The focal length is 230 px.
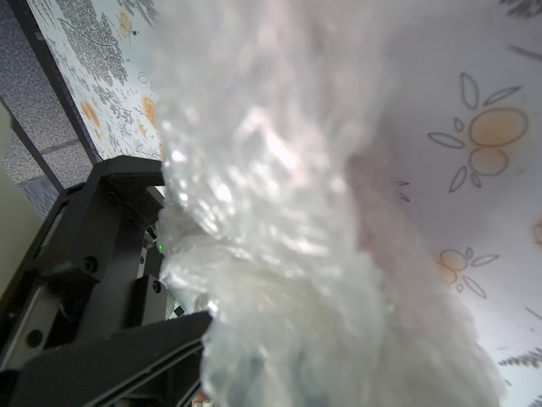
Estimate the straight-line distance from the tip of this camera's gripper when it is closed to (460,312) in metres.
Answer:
0.081

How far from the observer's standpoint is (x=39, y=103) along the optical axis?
1.448 feet

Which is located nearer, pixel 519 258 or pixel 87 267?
pixel 519 258

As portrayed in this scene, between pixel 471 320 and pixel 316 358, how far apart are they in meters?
0.081

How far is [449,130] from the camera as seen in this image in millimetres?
75

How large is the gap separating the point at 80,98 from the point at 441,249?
0.529 m

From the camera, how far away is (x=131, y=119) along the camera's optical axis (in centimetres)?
27.5

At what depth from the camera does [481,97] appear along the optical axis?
2.62 inches

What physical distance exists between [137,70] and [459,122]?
0.241 m

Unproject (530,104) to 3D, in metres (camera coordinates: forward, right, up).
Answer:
(0.061, 0.070, 0.025)

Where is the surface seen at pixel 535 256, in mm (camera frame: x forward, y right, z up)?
(75, 89, -17)

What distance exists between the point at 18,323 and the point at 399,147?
15.4cm

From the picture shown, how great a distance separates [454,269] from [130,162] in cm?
17.1

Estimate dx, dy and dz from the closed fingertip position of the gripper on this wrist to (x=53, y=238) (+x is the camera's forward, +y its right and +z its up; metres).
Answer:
(0.006, -0.098, 0.037)

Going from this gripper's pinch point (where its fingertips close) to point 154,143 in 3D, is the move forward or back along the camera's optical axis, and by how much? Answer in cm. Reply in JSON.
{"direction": "forward", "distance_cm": 16.7}

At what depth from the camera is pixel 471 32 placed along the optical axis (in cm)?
6.2

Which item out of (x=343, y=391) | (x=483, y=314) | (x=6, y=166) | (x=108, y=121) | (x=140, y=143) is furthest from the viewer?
(x=6, y=166)

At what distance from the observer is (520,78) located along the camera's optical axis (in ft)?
0.196

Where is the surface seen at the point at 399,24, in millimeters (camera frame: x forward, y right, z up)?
(71, 40, 52)

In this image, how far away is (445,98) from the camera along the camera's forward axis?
7.2cm

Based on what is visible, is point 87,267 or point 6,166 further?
point 6,166

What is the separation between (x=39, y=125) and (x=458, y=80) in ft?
2.158

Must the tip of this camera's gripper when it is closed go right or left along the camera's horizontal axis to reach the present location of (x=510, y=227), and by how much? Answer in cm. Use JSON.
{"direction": "right", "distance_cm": 7.9}

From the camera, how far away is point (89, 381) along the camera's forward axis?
0.217ft

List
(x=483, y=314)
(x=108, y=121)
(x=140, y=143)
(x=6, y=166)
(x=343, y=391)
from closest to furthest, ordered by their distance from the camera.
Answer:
(x=343, y=391)
(x=483, y=314)
(x=140, y=143)
(x=108, y=121)
(x=6, y=166)

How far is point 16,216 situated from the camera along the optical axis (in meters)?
0.100
